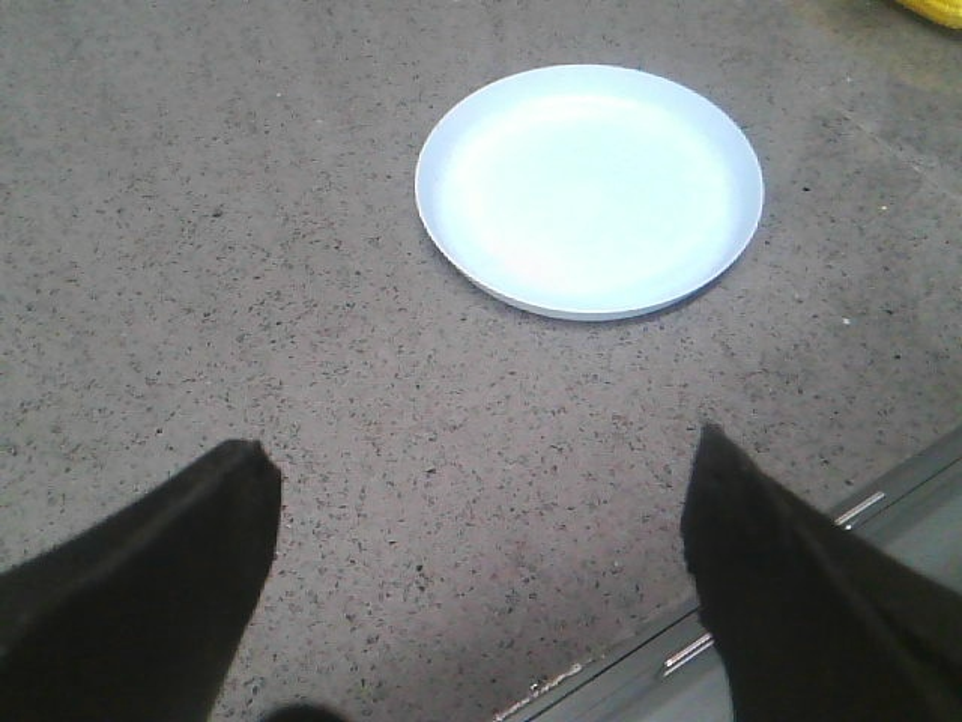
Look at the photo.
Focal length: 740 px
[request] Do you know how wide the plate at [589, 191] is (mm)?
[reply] 180
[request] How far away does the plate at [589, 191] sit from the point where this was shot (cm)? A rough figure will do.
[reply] 41
